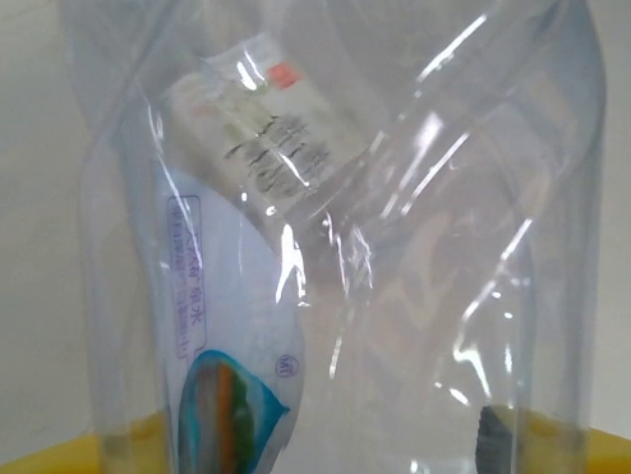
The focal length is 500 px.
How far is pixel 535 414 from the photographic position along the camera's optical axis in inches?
9.12

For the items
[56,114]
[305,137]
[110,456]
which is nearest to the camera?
[110,456]

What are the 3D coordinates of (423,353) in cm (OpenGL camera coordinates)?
(5.2, -5.6, -23.8)

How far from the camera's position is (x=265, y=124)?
0.747 ft

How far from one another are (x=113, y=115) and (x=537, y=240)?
0.24 metres

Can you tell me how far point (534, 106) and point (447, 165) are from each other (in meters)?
0.07

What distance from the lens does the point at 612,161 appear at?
0.29 m

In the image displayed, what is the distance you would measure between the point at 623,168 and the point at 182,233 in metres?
0.25

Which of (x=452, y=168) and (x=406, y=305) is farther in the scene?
(x=452, y=168)

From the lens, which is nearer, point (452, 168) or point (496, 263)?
point (496, 263)

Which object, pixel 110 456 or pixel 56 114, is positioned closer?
pixel 110 456

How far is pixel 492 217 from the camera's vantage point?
0.878 ft

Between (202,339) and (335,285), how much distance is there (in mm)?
68

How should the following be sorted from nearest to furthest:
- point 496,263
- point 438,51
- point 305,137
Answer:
point 305,137
point 496,263
point 438,51

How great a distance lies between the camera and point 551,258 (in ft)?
0.86

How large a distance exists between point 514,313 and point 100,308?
20.2 centimetres

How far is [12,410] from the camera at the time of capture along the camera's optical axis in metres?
0.22

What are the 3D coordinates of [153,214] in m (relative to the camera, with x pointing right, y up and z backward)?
(-0.081, 0.011, -0.255)

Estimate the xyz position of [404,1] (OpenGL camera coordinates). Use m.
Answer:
(0.057, 0.151, -0.323)

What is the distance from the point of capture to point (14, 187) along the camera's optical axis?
0.26 m

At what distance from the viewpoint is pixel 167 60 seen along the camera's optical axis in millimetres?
291

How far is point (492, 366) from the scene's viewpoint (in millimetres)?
238

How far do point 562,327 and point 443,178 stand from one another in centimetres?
9.9
